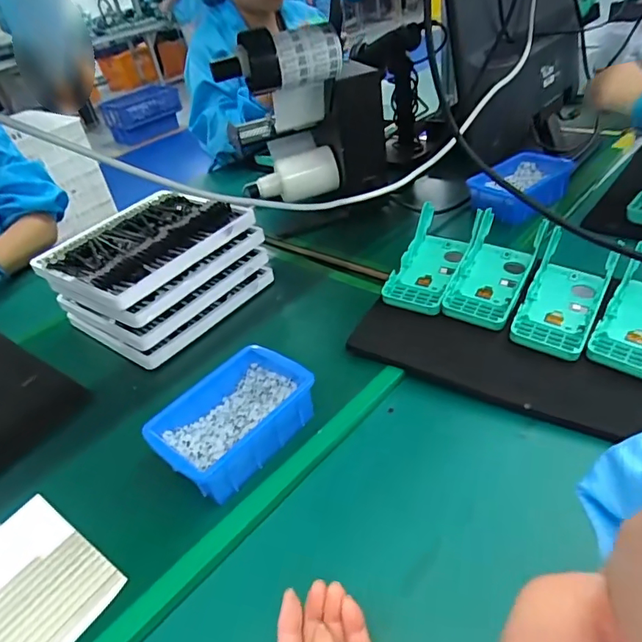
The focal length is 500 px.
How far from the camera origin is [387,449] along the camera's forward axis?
19.38 inches

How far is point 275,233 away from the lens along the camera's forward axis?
82.2cm

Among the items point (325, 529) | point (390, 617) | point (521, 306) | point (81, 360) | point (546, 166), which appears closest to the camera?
point (390, 617)

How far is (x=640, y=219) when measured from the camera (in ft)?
2.299

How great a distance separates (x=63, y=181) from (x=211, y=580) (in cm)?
164.5

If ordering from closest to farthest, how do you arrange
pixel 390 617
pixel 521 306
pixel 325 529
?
pixel 390 617, pixel 325 529, pixel 521 306

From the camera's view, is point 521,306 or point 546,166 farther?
point 546,166

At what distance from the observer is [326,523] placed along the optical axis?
429 mm

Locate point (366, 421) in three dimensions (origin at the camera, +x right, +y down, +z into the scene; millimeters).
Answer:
(47, 103, 518)

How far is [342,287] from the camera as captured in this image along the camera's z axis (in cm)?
68.7

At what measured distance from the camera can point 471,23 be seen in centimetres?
75.8

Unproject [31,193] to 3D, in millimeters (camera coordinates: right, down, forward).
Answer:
(-554, -244, 963)

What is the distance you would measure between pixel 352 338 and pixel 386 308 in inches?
2.49

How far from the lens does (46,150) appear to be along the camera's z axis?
1632mm

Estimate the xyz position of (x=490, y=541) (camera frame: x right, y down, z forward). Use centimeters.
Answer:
(14.1, 18.4, 41.8)

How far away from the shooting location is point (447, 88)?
1.103 m

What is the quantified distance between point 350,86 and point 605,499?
64.1cm

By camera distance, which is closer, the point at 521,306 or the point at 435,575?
the point at 435,575

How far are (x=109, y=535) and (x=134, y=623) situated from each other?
81mm

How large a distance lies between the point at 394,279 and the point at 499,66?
1.157 feet

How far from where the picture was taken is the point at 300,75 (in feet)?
2.090

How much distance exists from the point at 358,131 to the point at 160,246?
16.01 inches

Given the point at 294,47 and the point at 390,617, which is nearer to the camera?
the point at 390,617
